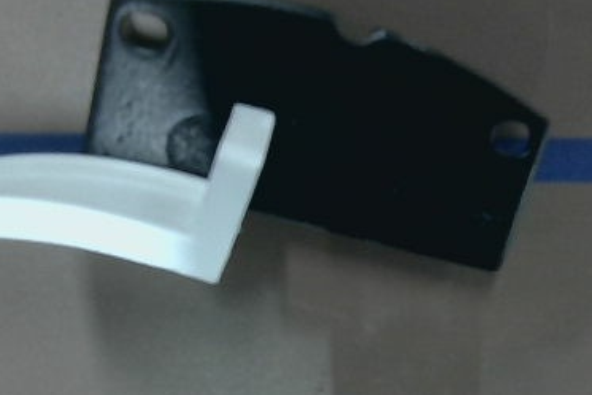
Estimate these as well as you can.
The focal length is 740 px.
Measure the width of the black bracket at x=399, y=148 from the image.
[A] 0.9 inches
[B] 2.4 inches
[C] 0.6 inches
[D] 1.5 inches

D

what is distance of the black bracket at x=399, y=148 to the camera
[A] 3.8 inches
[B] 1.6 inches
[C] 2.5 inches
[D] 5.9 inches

D

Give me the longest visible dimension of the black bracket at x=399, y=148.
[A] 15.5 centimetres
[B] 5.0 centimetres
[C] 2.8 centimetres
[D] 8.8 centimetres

D

